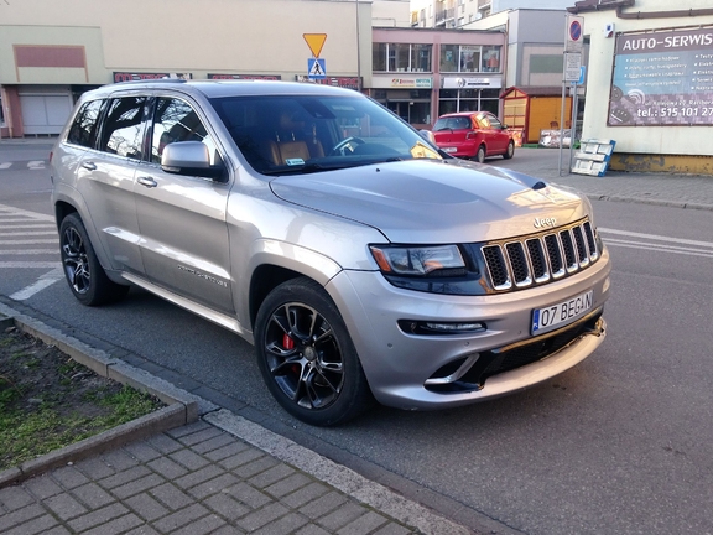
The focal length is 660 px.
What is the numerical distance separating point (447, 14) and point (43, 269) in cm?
7229

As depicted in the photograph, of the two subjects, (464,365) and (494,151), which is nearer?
(464,365)

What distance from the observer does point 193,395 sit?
394cm

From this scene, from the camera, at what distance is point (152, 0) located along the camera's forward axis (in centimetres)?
4267

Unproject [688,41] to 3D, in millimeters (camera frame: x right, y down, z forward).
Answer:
(7350, -4997, 14726)

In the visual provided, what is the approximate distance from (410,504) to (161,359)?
249 centimetres

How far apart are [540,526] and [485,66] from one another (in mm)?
52098

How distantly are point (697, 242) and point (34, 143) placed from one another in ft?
128

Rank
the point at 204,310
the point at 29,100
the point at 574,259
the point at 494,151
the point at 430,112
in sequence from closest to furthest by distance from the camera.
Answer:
the point at 574,259
the point at 204,310
the point at 494,151
the point at 29,100
the point at 430,112

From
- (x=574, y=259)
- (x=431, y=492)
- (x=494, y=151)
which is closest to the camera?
(x=431, y=492)

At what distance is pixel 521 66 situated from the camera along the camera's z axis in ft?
163

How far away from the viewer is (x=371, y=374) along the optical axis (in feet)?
10.8

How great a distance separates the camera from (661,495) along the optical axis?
3006 millimetres

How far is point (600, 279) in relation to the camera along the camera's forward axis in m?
3.82

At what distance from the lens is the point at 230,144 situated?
4.09 m

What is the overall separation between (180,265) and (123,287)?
5.75ft

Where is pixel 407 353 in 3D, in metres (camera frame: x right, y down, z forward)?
(0.25, 0.41, 3.15)

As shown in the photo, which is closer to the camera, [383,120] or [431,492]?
[431,492]

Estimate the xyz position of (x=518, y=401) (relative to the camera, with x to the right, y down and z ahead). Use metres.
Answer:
(0.96, 0.80, 3.93)

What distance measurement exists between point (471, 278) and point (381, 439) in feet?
3.38

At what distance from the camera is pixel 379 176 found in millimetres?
3857

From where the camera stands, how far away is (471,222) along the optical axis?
10.7 feet

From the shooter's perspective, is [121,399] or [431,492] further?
[121,399]
